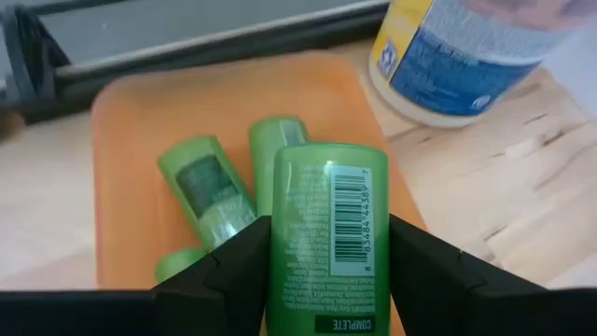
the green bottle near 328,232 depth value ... 3.2 inches
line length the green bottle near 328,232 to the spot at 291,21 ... 8.9 inches
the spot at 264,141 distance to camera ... 7.1 inches
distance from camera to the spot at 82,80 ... 7.8 inches
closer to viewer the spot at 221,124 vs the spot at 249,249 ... The spot at 249,249
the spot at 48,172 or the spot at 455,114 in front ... The spot at 48,172
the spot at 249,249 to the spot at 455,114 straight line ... 7.7 inches
